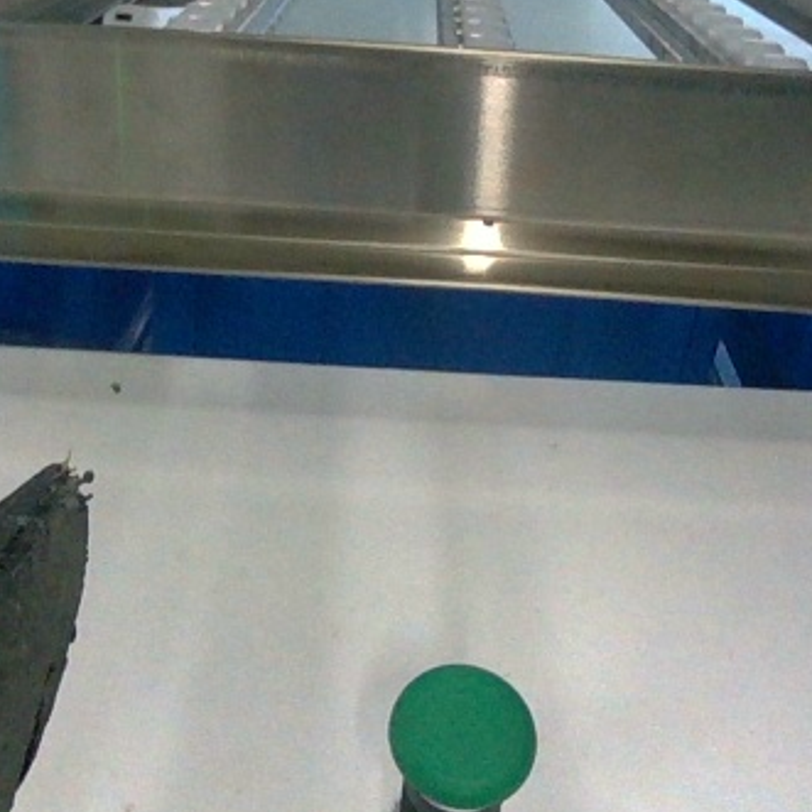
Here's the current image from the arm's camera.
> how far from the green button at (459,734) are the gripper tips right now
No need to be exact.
0.18m
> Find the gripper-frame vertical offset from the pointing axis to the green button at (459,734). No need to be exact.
down: 0.16m
